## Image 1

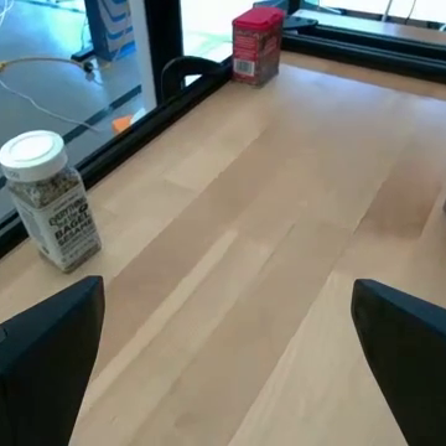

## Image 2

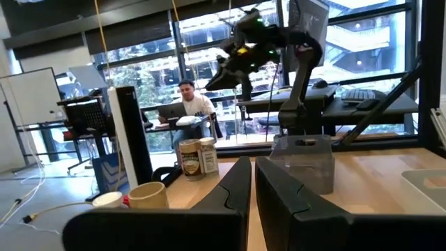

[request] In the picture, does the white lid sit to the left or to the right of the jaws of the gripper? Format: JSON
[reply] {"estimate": "left"}
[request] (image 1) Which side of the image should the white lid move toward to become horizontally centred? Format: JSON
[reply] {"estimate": "right"}
